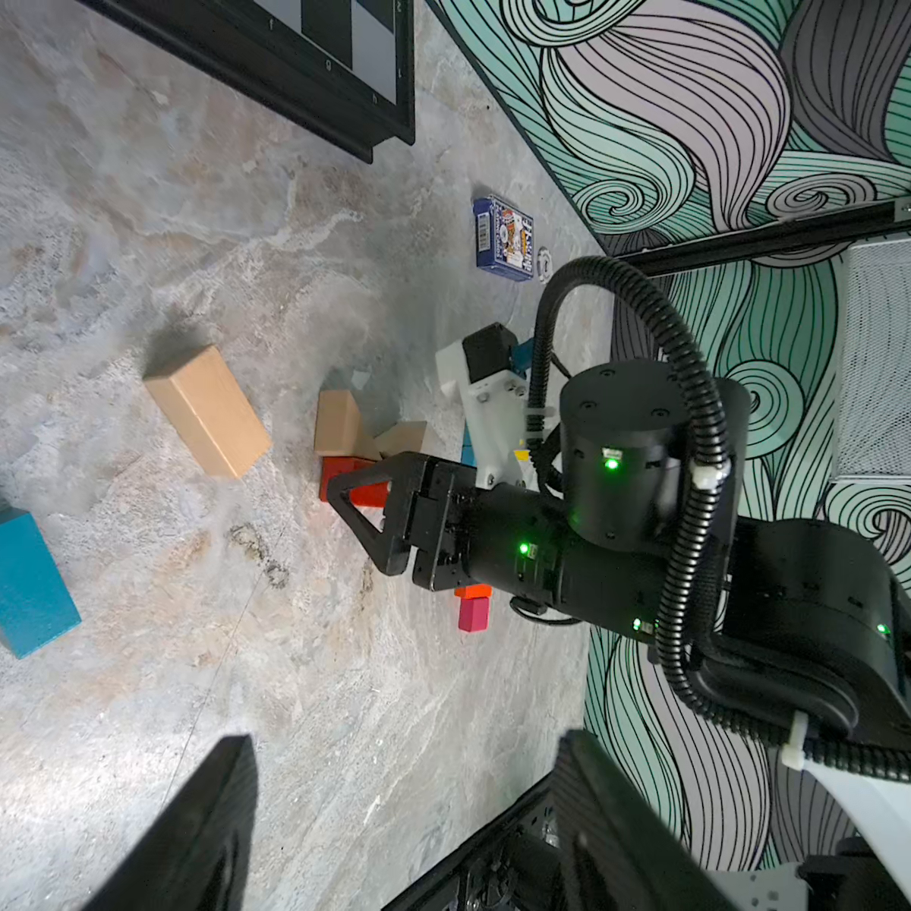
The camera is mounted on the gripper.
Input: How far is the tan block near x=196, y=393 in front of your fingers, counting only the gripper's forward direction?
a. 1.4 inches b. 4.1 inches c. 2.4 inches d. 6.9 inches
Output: d
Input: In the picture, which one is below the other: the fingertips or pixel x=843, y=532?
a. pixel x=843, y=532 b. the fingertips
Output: b
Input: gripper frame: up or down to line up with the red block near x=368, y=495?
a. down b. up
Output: a
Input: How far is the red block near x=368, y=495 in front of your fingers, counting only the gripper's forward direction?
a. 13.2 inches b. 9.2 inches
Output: b
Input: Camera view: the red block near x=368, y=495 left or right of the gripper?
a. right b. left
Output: b
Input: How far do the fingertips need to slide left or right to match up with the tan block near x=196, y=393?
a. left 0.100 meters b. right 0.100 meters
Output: a
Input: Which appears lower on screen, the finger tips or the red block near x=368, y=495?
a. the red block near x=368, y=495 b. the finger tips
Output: b
